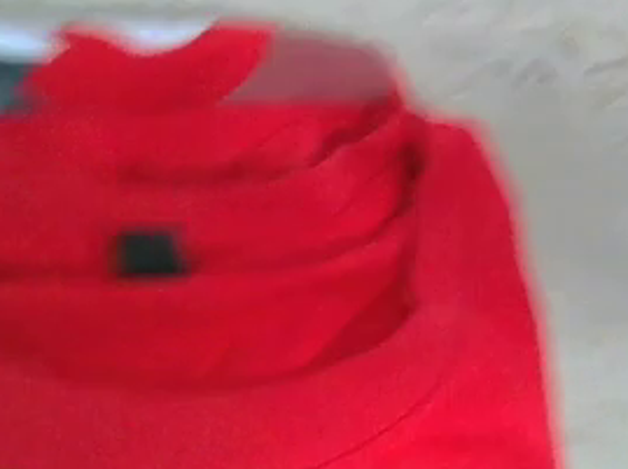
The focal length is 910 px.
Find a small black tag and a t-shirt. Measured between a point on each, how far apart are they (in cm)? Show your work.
Small black tag: at (143, 250), depth ~ 19.1 cm
T-shirt: at (199, 302), depth ~ 19.2 cm
Gap across the image ~ 1.6 cm
Depth gap = 19.2 - 19.1 = 0.1 cm
Distance = sqrt(gap across the image**2 + depth gap**2) = sqrt(1.6**2 + 0.1**2) = 1.6 cm
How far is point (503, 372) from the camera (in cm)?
24.5
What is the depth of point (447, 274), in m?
0.242
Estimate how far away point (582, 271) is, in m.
0.338
